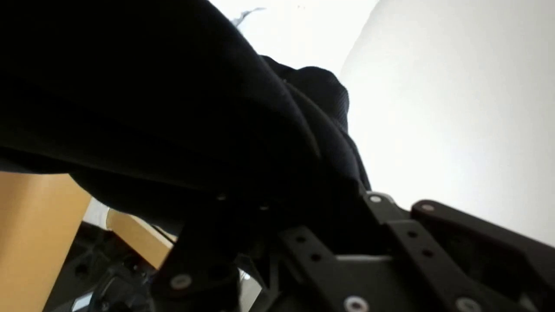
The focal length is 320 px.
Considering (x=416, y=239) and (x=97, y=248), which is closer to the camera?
(x=416, y=239)

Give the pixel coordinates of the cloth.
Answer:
(208, 113)

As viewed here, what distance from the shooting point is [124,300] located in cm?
78.7

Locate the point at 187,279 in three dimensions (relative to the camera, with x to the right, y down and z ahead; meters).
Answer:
(-0.024, 0.033, 0.085)

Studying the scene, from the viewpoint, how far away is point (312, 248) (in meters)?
0.094

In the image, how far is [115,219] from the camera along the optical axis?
83.3 cm

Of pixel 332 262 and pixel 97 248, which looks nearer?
pixel 332 262

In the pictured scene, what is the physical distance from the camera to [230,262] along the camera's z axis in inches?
3.60

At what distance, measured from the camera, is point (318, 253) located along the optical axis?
0.301ft

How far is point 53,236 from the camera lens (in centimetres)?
61.5

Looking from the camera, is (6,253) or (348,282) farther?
(6,253)

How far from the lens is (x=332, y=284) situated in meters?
0.076

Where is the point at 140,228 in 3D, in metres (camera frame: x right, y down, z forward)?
(-0.351, 0.181, 0.803)

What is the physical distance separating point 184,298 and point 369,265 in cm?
5.0

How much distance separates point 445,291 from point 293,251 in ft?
0.131

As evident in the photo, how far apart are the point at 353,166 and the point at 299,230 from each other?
0.045 m

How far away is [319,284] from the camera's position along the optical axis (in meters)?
0.079

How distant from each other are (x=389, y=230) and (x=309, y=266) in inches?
1.23
